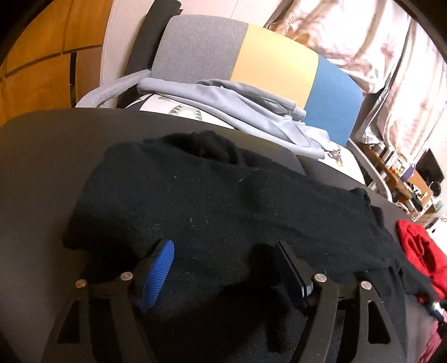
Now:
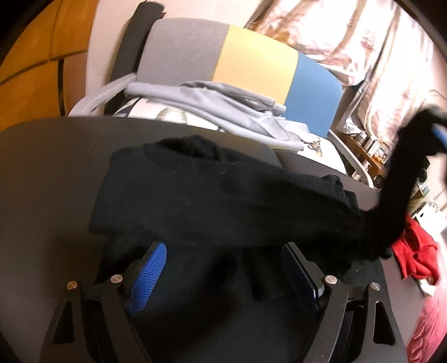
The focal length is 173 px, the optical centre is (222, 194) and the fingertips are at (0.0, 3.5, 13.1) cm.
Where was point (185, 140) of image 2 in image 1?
[195, 137]
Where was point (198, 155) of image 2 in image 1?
[210, 155]
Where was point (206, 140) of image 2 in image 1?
[220, 137]
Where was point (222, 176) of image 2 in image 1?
[242, 182]
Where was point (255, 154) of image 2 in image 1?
[277, 159]
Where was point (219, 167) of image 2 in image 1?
[237, 173]
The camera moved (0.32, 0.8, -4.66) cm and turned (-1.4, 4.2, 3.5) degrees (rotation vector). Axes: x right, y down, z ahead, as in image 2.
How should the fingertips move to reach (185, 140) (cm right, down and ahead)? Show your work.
Same point in image 1: (195, 137)
Lens distortion: small
With the camera's turn undone = (195, 137) rotated by (1.4, -4.2, -3.5) degrees = (178, 134)
Parallax in x = 178 - 185 = -7 px, too small to triangulate
Estimated depth ≈ 22.7 cm
Right of the camera ≈ -5.1 cm
Down from the camera ≈ -7.4 cm
Offset = (right, down, depth) - fingertips = (-5.1, -7.4, 22.7) - (0.0, 3.5, 13.1) = (-5.1, -10.9, 9.6) cm
Between the fingers? no
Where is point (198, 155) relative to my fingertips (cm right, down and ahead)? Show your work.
Same point in image 1: (210, 155)
Lens distortion: small
With the camera's turn undone = (210, 155) rotated by (1.4, -4.2, -3.5) degrees = (195, 151)
Parallax in y = 151 - 155 = -4 px, too small to triangulate
Estimated depth ≈ 22.4 cm
Right of the camera ≈ -3.2 cm
Down from the camera ≈ -5.3 cm
Offset = (right, down, depth) - fingertips = (-3.2, -5.3, 22.4) - (0.0, 3.5, 13.1) = (-3.2, -8.8, 9.3) cm
Between the fingers? no
